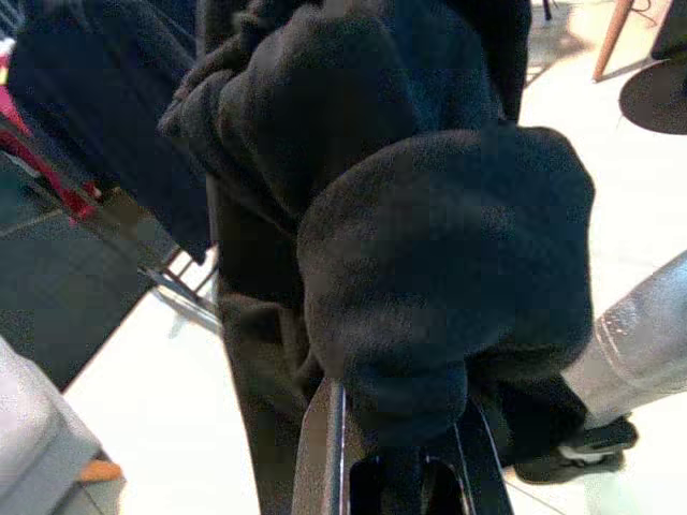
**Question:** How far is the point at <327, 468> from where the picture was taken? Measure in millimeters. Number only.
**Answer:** 63

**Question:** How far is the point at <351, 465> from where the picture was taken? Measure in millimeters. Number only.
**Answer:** 63

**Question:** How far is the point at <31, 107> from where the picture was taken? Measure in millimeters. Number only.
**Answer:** 830

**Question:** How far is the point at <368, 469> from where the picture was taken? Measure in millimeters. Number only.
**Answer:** 64

